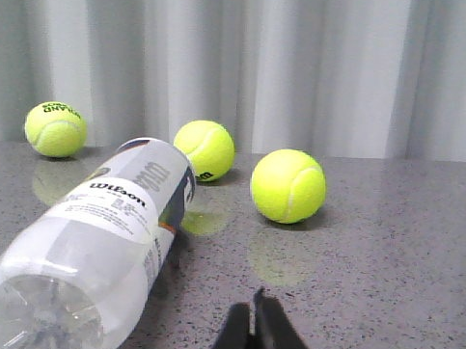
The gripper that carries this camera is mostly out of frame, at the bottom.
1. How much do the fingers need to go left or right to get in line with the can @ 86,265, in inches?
3.0 in left
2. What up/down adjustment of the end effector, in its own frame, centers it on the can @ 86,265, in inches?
1.2 in down
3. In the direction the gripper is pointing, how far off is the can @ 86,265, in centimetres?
9.7 cm
